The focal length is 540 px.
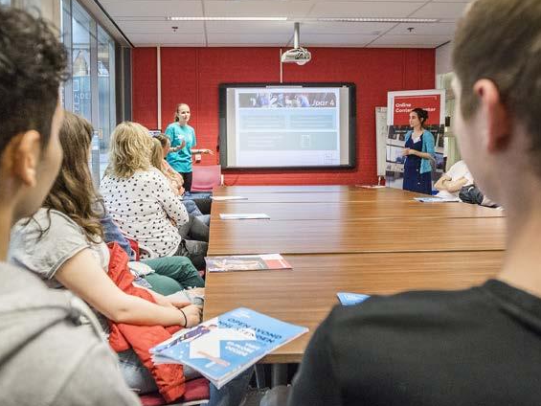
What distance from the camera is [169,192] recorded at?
9.93ft

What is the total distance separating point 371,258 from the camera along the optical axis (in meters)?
2.01

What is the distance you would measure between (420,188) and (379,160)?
1.78m

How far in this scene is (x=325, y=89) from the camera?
27.4 feet

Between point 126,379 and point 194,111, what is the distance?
706 cm

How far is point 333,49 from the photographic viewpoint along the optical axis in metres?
8.29

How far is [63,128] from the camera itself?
162 cm

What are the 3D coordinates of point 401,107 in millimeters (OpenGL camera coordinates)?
(1924, 1398, -8018)

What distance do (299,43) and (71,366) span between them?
7522mm

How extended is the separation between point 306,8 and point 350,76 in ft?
8.60

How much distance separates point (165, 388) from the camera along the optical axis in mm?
1389

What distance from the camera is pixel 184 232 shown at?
146 inches

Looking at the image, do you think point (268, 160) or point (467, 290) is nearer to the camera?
point (467, 290)

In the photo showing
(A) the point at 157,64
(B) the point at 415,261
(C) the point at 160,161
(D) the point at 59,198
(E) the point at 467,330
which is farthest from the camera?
(A) the point at 157,64

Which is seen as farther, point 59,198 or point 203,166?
point 203,166

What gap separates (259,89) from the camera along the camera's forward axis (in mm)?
8248

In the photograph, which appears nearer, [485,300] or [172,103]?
[485,300]

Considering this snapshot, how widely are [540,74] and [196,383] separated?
1.24 metres

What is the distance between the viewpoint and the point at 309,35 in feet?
24.2

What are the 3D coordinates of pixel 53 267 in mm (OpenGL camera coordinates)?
(-557, -165, -1373)

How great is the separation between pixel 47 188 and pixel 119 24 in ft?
21.2

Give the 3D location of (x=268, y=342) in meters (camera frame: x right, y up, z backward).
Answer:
(0.00, -0.30, -1.16)

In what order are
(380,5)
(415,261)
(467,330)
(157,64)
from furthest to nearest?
(157,64), (380,5), (415,261), (467,330)
